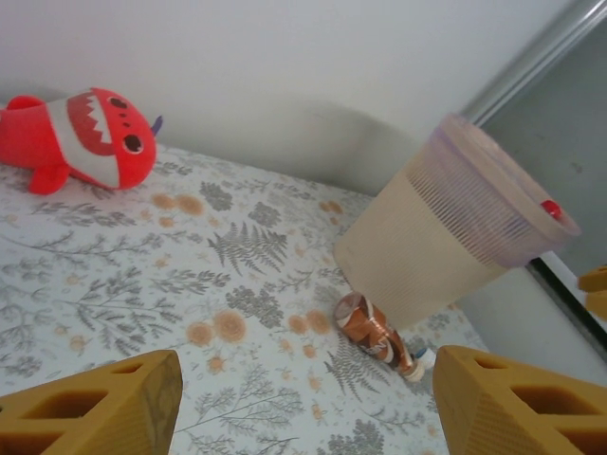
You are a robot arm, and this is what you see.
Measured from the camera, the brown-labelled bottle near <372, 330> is 52.4 centimeters away.
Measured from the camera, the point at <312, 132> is 78.4 centimeters away.
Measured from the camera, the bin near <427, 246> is 54.9 centimeters away.
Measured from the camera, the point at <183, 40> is 53.1 centimeters away.
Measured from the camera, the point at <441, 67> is 79.1 centimeters away.
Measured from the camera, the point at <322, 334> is 53.1 centimeters away.
